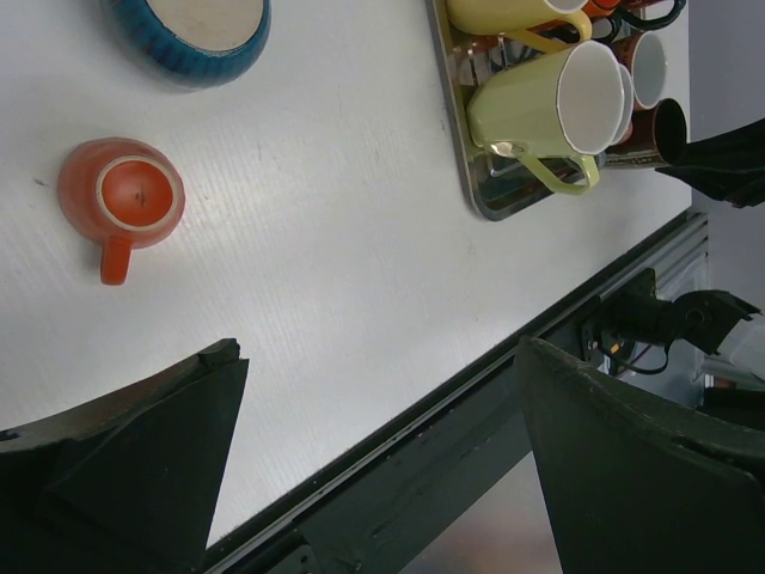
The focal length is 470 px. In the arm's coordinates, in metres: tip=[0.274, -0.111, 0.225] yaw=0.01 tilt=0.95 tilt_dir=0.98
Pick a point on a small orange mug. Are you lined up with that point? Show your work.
Small orange mug: pixel (121, 190)
Spot straight below the gripper: (191, 284)
Error right in the picture ≈ -0.045 m
Error up in the picture ≈ 0.055 m
Picture right, in the arm's axes = (cos(yaw), sin(yaw)) = (cos(0.01), sin(0.01)) = (1.000, 0.010)
Picture up, in the arm's axes = (-sin(yaw), cos(yaw)) = (-0.010, 1.000)
Move = error right × picture right + error up × picture up = -0.045 × (1.000, 0.010) + 0.055 × (-0.010, 1.000) = (-0.046, 0.055) m
Goal = tip + move = (0.274, -0.111) + (-0.046, 0.055) = (0.228, -0.056) m
Length of the move = √((-0.046)² + 0.055²) = 0.072 m
Lined up (within 0.02 m)? 0.072 ≥ 0.02, so no
